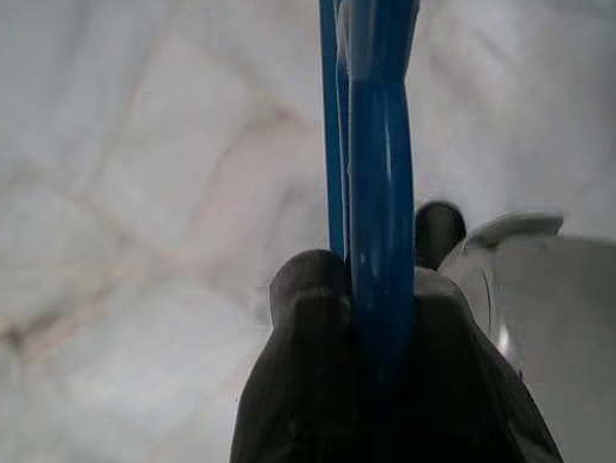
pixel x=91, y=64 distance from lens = 66.2 cm
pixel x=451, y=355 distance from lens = 6.2 cm
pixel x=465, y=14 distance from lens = 59.8 cm
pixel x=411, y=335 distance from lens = 6.6 cm
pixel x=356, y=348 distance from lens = 6.7 cm
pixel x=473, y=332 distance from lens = 6.6 cm
